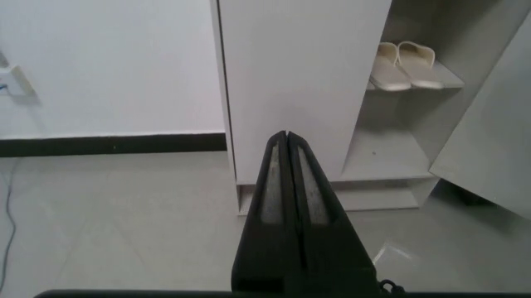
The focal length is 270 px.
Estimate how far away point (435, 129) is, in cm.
64.8
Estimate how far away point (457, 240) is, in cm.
69.2
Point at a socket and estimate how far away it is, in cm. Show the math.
Location: (13, 79)
Endpoints: (17, 65), (17, 95)
Size in pixels = 95 - 65 = 30 px
Physical size ≈ 7.8 cm
Distance from the camera = focal length * physical size / size in pixels = 270 * 7.8 / 30 = 70.2 cm
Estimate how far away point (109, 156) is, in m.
0.879
